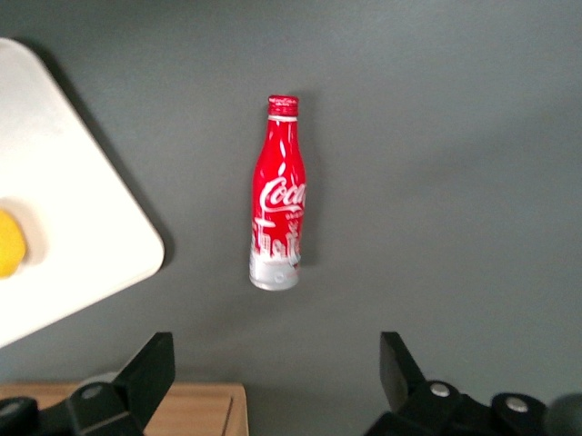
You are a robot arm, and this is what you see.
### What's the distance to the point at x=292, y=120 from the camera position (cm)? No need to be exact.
31 cm

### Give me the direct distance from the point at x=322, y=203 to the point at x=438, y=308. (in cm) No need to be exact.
19 cm

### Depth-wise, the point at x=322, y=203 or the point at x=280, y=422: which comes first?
The point at x=322, y=203

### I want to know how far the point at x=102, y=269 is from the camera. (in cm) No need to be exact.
40 cm

